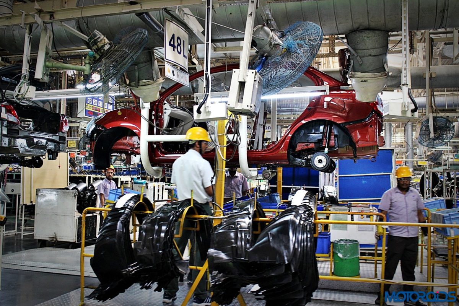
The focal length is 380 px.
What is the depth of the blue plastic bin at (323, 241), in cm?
546.1
